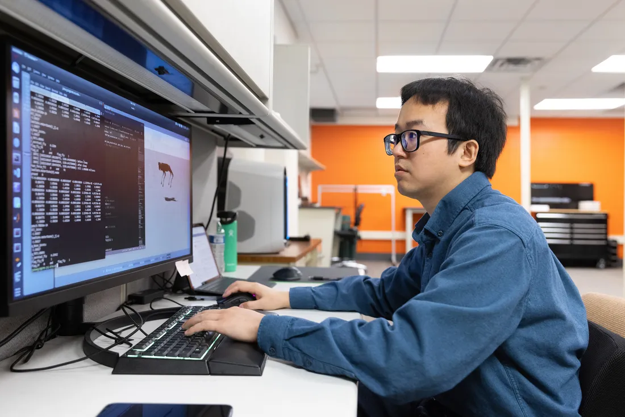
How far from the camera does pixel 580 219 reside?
21.3 ft

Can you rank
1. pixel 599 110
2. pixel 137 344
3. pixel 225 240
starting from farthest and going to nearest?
pixel 599 110, pixel 225 240, pixel 137 344

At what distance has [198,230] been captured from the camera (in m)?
1.39

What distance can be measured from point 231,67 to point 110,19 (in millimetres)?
353

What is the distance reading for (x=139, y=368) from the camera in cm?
63

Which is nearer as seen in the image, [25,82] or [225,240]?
[25,82]

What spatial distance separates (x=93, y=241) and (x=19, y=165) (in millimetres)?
195

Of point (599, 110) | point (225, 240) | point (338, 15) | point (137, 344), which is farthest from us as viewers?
point (599, 110)

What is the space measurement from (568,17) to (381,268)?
4112 millimetres

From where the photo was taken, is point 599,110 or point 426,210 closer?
point 426,210

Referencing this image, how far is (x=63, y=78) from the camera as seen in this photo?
2.04 feet

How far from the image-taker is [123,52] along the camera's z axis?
69cm

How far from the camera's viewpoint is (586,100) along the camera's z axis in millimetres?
6121

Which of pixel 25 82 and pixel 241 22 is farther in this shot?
pixel 241 22

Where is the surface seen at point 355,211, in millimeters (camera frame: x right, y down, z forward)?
(794, 52, 7453)

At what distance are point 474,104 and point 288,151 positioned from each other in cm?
305

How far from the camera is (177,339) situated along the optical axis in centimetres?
72

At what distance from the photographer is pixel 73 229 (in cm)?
64

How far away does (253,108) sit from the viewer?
1078mm

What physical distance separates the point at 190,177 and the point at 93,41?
535 mm

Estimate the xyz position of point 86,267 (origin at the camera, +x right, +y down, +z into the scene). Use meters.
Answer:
(-0.37, 0.10, 0.67)

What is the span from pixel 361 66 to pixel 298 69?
9.87ft

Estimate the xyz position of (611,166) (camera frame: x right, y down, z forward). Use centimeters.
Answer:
(523, -73, 715)
